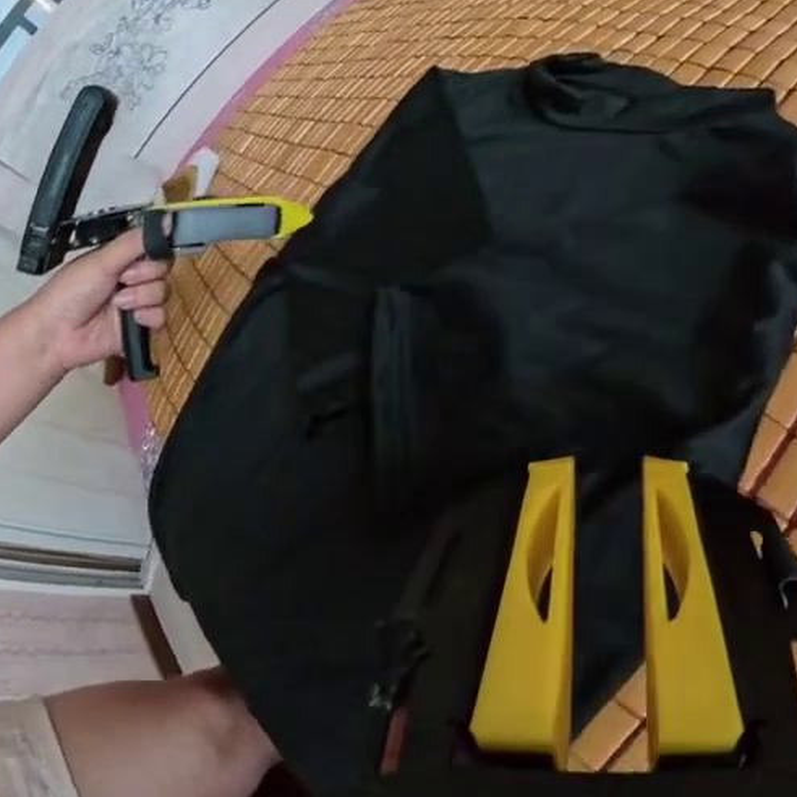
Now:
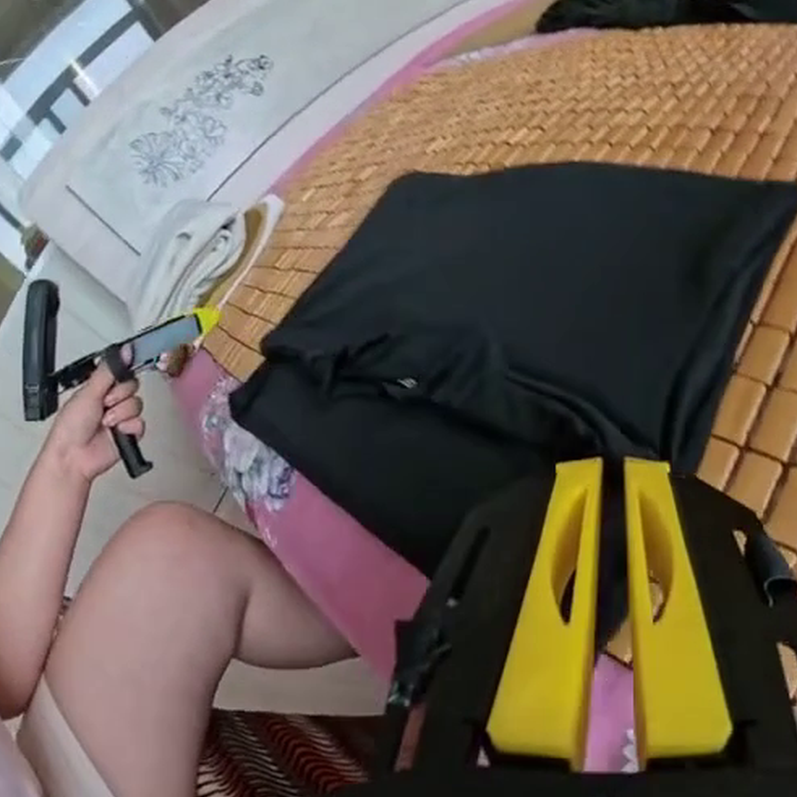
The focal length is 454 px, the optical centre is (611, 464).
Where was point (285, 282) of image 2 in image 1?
[202, 308]
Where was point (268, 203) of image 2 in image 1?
[195, 163]
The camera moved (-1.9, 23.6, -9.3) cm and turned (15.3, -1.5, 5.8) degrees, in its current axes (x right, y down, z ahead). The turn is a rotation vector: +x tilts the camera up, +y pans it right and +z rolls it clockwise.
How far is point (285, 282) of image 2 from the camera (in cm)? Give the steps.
Same point in image 1: (202, 308)
Lens distortion: too large to triangulate
Depth by eye ≈ 52.5 cm
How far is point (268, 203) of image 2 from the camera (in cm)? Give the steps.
Same point in image 1: (195, 163)
Lens distortion: too large to triangulate
Depth by eye ≈ 65.8 cm
